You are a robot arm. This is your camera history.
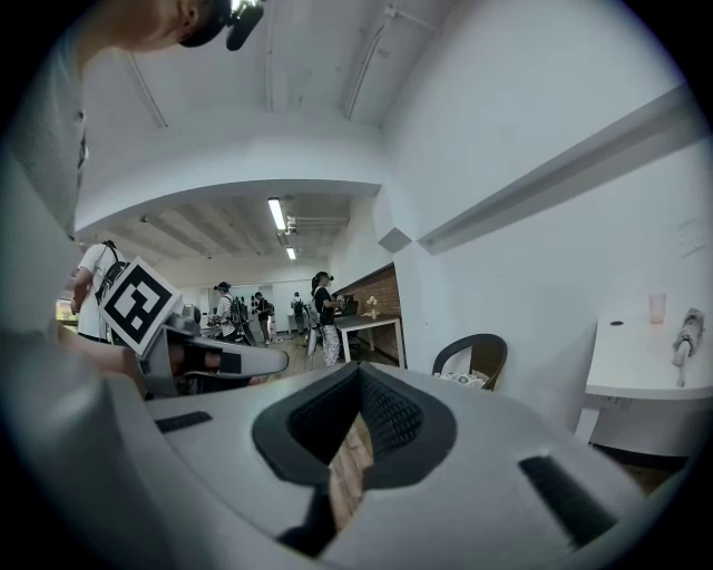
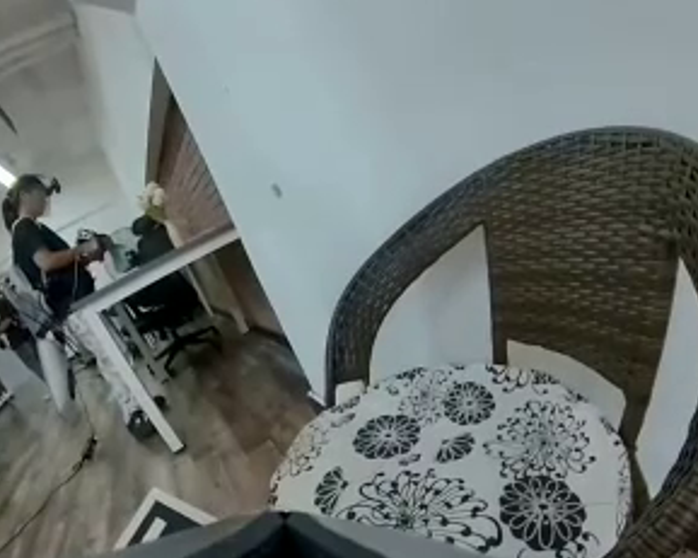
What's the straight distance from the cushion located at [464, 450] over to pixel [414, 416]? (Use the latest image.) approximately 0.10 m
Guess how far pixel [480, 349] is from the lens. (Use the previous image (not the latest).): approximately 0.96 m
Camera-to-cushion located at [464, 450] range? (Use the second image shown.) approximately 0.40 m
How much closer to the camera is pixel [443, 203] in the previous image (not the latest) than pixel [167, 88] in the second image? 0.38 m
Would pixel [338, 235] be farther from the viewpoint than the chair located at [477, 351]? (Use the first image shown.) yes
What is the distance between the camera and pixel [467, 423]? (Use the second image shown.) approximately 0.45 m
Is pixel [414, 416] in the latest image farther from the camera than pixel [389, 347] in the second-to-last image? no
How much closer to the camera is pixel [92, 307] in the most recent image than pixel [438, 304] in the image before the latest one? 0.26 m
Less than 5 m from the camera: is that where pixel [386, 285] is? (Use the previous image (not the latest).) yes
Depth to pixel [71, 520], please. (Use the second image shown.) approximately 1.04 m
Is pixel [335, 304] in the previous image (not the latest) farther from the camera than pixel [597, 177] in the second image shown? yes
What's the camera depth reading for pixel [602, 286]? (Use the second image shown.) approximately 0.38 m
